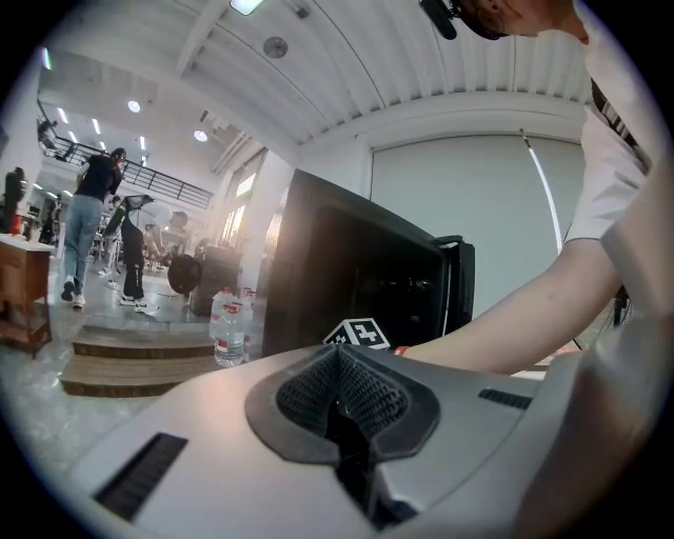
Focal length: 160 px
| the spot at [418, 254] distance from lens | 0.32 meters |
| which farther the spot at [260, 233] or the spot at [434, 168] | the spot at [260, 233] |
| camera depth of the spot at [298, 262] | 0.17 meters |
